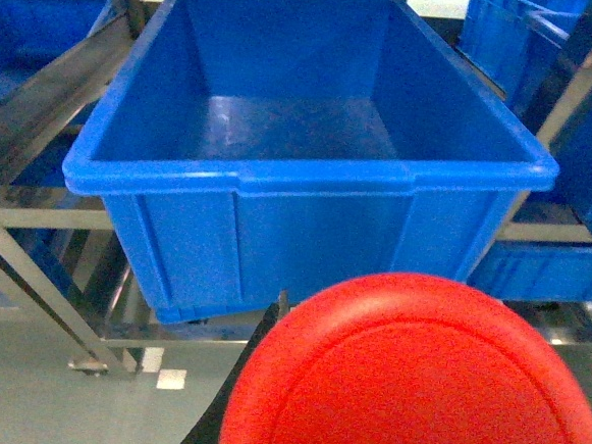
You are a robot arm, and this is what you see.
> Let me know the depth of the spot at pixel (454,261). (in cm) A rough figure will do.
37
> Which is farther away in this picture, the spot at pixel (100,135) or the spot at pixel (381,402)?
spot at pixel (100,135)
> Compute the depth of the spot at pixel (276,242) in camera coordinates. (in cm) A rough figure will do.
32
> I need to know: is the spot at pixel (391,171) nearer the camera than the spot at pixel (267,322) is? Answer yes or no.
no
